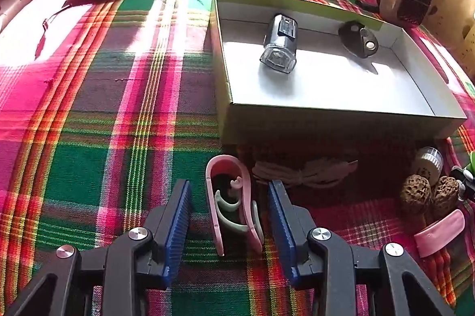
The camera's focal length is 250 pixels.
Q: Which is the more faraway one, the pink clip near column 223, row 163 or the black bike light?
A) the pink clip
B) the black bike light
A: B) the black bike light
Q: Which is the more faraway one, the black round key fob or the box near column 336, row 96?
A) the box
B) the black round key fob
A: B) the black round key fob
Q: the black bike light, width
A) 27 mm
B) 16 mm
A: A) 27 mm
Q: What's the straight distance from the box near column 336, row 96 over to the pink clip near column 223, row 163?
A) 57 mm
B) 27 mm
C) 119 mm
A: C) 119 mm
